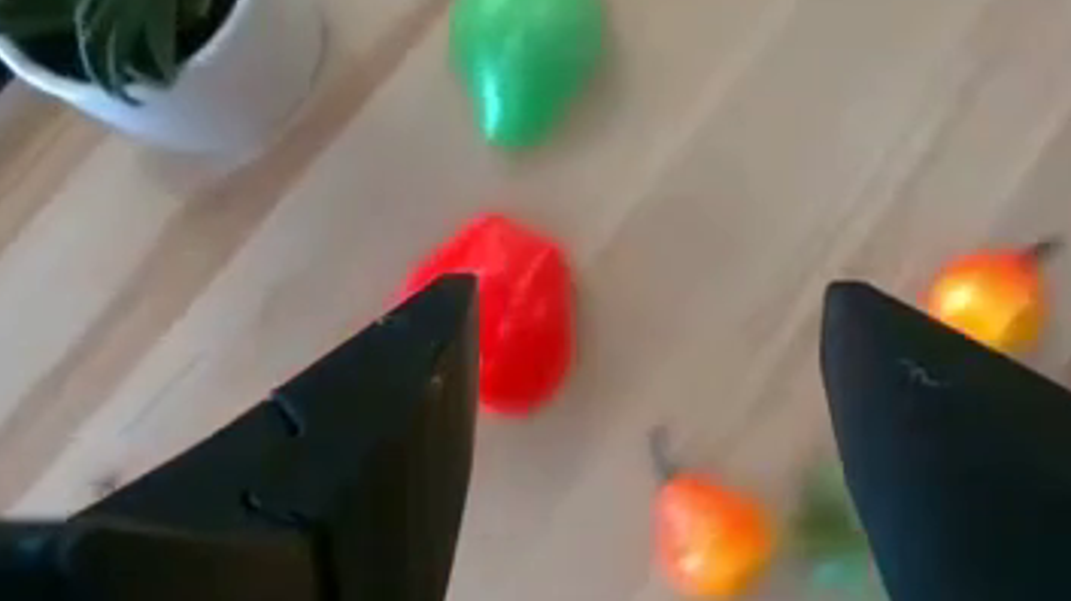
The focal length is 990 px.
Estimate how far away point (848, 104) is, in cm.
31.8
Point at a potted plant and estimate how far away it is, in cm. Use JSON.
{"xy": [144, 19], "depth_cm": 23.9}
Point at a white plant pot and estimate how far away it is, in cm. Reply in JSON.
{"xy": [219, 113], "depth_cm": 27.5}
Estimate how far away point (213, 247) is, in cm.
30.9
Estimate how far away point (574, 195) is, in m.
0.31
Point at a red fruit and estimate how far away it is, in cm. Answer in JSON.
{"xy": [496, 250], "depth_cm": 29.0}
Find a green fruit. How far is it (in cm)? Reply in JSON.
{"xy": [529, 10], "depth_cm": 30.3}
